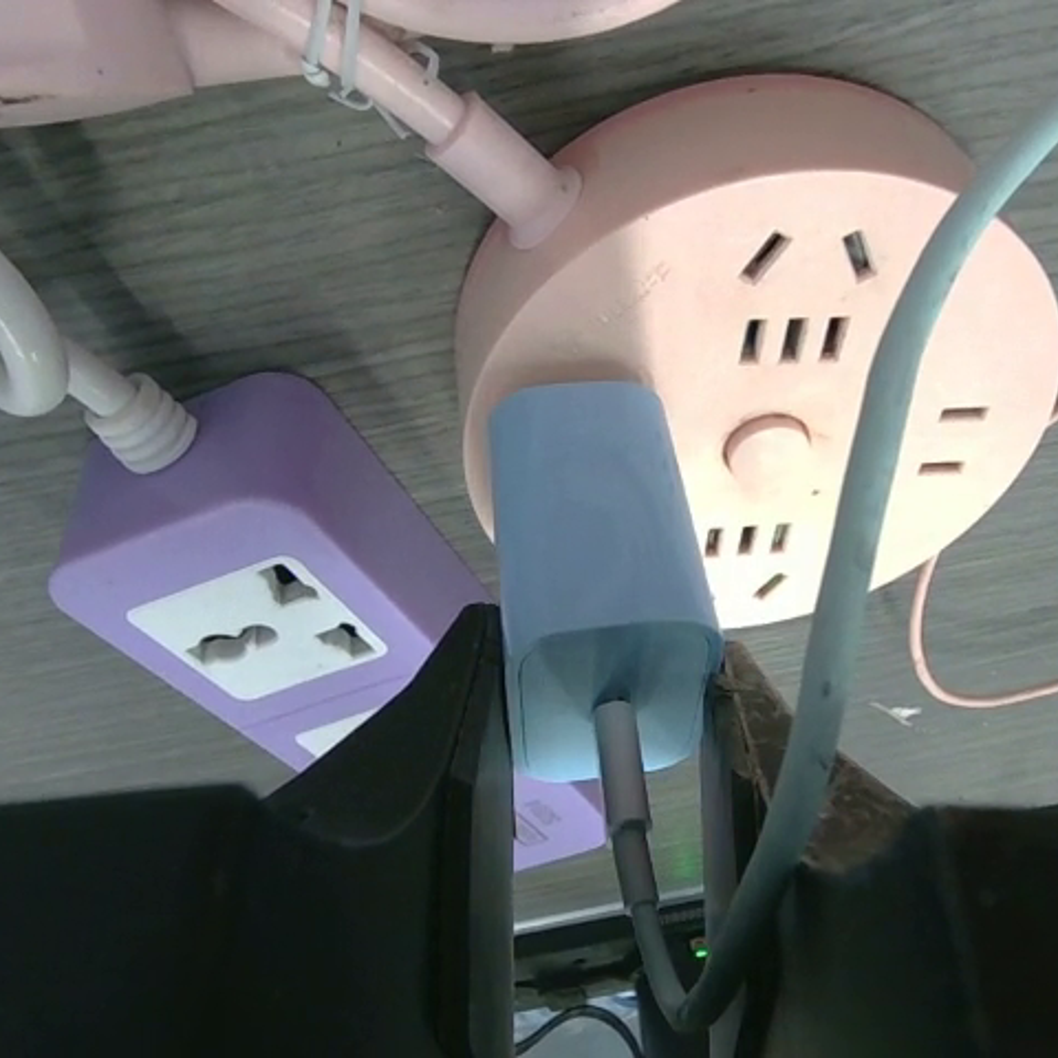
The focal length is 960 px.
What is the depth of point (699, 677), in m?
0.122
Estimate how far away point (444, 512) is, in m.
0.201
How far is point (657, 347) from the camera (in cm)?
14.0
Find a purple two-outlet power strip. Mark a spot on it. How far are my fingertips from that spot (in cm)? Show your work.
Where the fingertips would meet: pixel (621, 649), depth ≈ 14.9 cm
Purple two-outlet power strip: pixel (261, 571), depth ≈ 16.1 cm
Ahead = object depth - fingertip depth = 16.1 - 14.9 = 1.2 cm
Right of the fingertips ≈ -6.1 cm
Down from the fingertips ≈ -1.2 cm
Total distance = sqrt(ahead^2 + right^2 + down^2) = sqrt(1.2^2 + (-6.1)^2 + (-1.2)^2) = 6.3 cm
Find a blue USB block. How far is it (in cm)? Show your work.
Location: (611, 627)
Edge pixels: (501, 587), (701, 572)
Span in the image = sqrt((701 - 501)^2 + (587 - 572)^2) = 201 px
True span ≈ 2.6 cm
Distance = focal length * true span / span in the image = 960 * 2.6 / 201 = 12.4 cm
